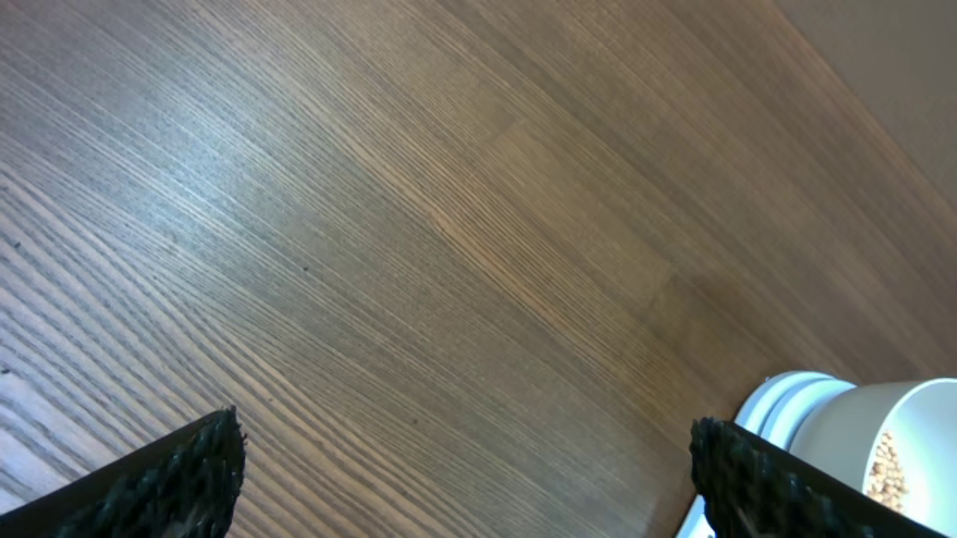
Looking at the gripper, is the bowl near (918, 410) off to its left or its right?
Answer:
Right
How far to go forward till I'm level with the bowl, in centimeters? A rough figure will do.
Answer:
19 centimeters
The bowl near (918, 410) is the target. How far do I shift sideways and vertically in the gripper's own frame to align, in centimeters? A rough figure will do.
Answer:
Right by 30 centimeters, then down by 16 centimeters
